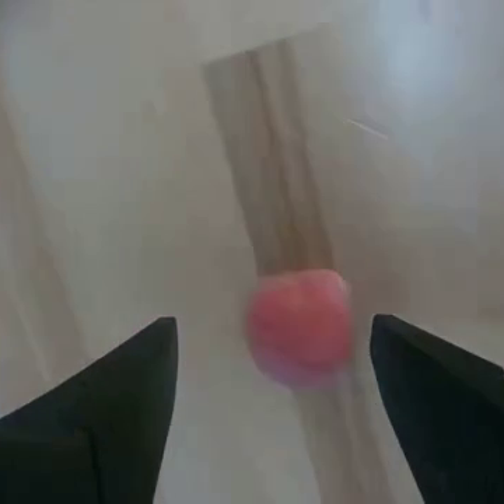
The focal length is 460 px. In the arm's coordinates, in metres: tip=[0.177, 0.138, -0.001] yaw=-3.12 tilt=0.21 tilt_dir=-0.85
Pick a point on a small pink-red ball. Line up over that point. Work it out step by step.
Small pink-red ball: pixel (300, 325)
Going straight down, the gripper lands at: (279, 314)
Gap right in the image ≈ 0.006 m
Gap up in the image ≈ -0.002 m
Image right, in the arm's axes = (cos(yaw), sin(yaw)) = (cos(-3.12), sin(-3.12)) = (-1.000, -0.022)
Image up, in the arm's axes = (-sin(yaw), cos(yaw)) = (0.022, -1.000)
Move = gap right × image right + gap up × image up = 0.006 × (-1.000, -0.022) + (-0.002) × (0.022, -1.000) = (-0.006, 0.002) m
New position = tip + move = (0.177, 0.138) + (-0.006, 0.002) = (0.171, 0.140) m
Length of the move = √((-0.006)² + 0.002²) = 0.006 m
Lined up before the move (within 0.02 m)? 0.006 < 0.02, so yes
